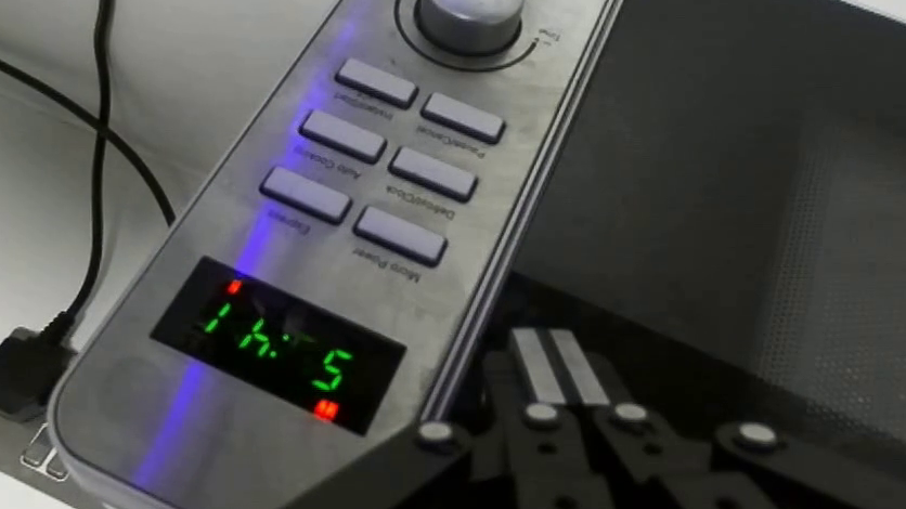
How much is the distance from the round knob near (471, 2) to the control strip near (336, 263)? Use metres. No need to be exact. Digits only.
0.09

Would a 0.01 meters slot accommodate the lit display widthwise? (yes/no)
No

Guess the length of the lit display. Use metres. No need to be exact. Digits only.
0.06

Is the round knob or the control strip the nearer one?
control strip

